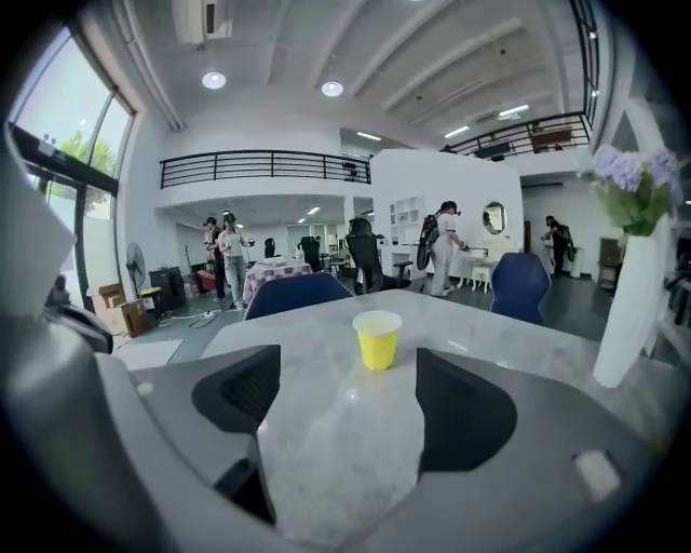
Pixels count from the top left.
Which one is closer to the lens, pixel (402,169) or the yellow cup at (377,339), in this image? The yellow cup at (377,339).
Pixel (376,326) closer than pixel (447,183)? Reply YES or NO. YES.
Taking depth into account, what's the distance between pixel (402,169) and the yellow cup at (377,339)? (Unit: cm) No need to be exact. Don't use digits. Four hundred sixty centimetres.
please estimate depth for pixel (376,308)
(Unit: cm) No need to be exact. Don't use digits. Forty-eight centimetres.
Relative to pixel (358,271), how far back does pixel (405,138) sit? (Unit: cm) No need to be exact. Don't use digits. Three hundred thirty-nine centimetres.
